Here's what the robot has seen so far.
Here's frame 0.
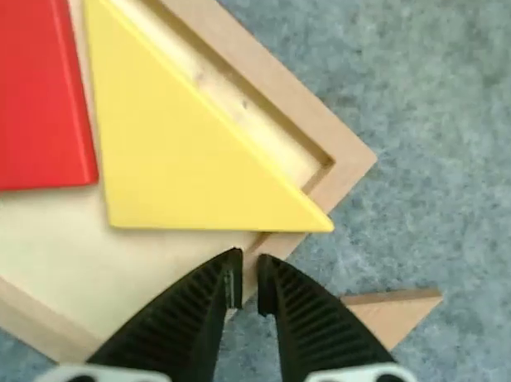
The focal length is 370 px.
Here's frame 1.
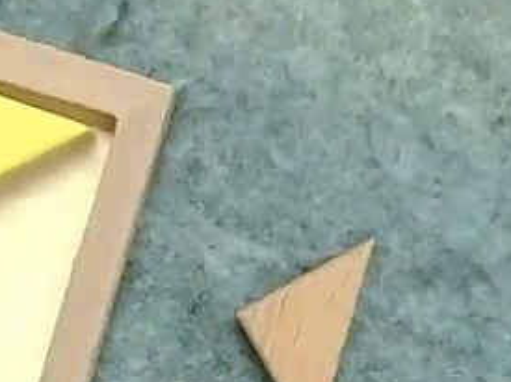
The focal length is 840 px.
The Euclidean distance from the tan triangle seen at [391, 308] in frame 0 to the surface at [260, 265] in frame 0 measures 4.7 centimetres.
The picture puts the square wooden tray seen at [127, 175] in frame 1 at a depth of 17.9 centimetres.
